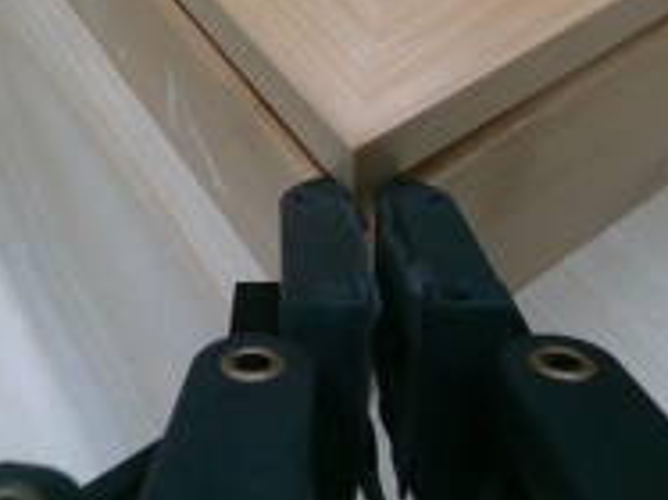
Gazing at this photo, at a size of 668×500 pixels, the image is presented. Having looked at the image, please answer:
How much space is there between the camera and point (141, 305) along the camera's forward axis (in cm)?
18.7

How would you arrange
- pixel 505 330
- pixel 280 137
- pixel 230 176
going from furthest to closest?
pixel 230 176 > pixel 280 137 > pixel 505 330

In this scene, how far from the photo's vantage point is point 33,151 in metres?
0.211

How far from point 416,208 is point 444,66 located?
0.055ft

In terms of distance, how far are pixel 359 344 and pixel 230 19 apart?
0.147 feet

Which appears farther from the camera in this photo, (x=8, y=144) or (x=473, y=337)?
(x=8, y=144)

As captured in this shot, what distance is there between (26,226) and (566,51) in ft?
0.499

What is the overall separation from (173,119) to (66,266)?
0.150ft

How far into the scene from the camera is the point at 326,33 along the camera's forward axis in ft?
0.298

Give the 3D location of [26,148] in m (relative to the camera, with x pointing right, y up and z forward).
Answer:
(-0.086, 0.029, 0.212)

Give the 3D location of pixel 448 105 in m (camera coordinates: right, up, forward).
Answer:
(0.013, 0.017, 0.088)

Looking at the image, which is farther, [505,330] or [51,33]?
[51,33]

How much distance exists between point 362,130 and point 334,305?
0.072ft

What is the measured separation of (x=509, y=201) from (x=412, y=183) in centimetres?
4.0

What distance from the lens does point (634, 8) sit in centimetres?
9.6

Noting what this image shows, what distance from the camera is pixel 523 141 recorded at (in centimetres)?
10.6

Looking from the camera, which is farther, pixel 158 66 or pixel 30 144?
pixel 30 144

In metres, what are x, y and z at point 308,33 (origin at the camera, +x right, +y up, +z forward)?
(-0.003, 0.026, 0.091)

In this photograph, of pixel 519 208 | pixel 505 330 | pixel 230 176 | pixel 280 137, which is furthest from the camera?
pixel 230 176

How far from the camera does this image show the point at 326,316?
0.075 m

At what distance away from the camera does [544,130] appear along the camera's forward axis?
0.108 m

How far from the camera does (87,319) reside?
0.609 feet

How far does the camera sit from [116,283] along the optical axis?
0.190 meters
